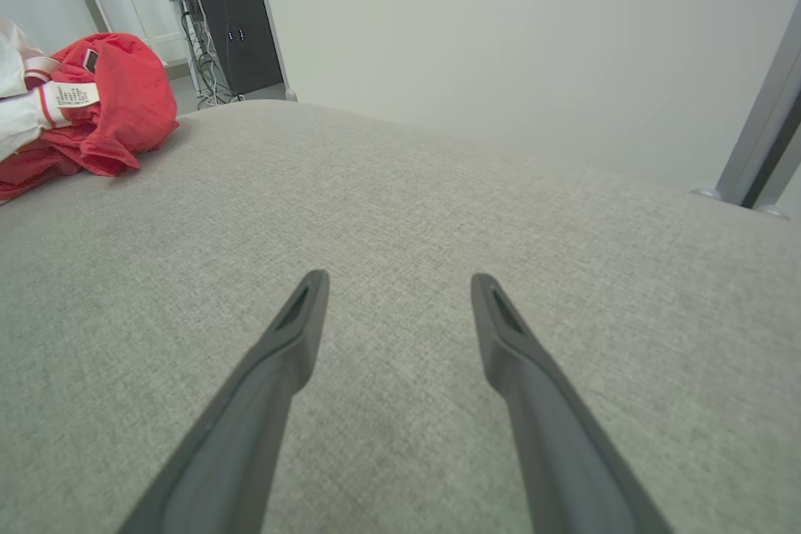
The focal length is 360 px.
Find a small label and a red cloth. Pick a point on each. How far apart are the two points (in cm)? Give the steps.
Small label: pixel (74, 95), depth: about 27.3 cm
Red cloth: pixel (124, 124), depth: about 28.4 cm
Gap across the image: about 4.1 cm
Depth gap = 28.4 - 27.3 = 1.1 cm
Total distance = sqrt(gap across the image^2 + depth gap^2) = sqrt(4.1^2 + 1.1^2) = 4.2 cm
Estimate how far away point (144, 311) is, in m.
0.164
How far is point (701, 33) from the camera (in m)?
0.385
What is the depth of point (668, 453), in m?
0.101
